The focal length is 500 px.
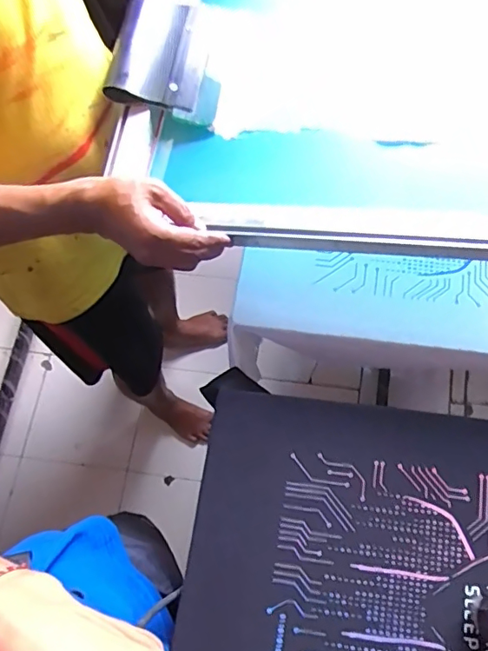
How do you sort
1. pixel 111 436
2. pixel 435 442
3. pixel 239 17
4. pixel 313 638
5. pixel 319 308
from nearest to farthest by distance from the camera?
1. pixel 313 638
2. pixel 435 442
3. pixel 319 308
4. pixel 239 17
5. pixel 111 436

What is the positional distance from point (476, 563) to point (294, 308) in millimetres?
342

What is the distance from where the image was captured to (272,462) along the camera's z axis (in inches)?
21.32

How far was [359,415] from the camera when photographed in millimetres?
547

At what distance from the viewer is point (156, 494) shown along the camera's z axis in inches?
57.37

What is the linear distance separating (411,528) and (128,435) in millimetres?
1167

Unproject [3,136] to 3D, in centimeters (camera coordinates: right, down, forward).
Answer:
(-24.9, -19.6, 58.8)

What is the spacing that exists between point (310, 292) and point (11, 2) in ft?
1.32

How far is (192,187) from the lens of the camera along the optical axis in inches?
24.54

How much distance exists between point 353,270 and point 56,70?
1.247 ft

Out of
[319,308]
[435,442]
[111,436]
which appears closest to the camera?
[435,442]

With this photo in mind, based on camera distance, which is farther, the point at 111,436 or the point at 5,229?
the point at 111,436

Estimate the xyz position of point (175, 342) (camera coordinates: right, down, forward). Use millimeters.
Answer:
(-193, 61, 1558)

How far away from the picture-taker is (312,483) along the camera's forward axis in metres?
0.53

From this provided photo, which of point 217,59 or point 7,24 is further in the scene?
point 217,59

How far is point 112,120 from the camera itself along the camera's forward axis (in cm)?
64.3

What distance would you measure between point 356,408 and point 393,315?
123 mm

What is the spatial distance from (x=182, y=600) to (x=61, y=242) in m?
0.46

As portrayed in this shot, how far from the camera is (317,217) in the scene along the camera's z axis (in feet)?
1.71

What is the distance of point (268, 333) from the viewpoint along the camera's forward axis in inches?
23.89

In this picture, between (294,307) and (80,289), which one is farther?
(80,289)

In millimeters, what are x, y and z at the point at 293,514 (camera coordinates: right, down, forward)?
(55, 204, 520)

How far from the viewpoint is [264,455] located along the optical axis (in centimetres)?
54.6
